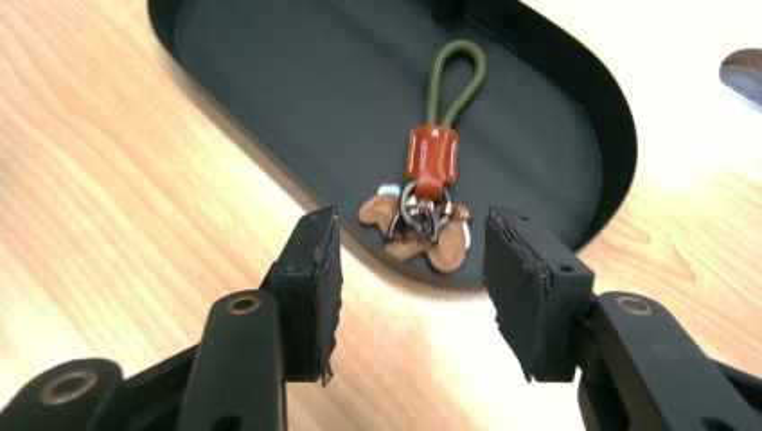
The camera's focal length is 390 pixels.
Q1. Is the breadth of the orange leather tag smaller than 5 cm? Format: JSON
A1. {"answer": true}

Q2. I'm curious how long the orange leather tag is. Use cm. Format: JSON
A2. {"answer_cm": 3.9}

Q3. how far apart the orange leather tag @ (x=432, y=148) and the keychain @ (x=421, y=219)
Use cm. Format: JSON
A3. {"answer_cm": 3.8}

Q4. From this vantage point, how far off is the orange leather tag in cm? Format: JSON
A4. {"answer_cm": 20.3}

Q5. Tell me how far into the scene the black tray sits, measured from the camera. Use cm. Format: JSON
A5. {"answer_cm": 24.1}

